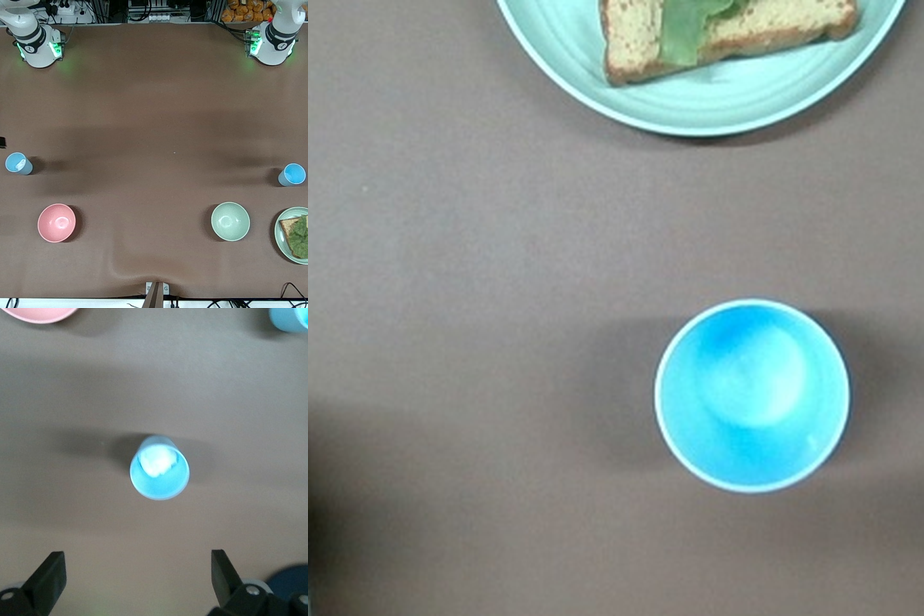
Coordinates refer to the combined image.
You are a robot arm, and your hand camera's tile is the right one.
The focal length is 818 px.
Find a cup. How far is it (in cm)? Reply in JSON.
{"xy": [754, 398], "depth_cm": 40.4}
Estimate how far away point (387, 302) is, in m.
0.41
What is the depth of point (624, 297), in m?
0.41
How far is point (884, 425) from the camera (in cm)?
40.6
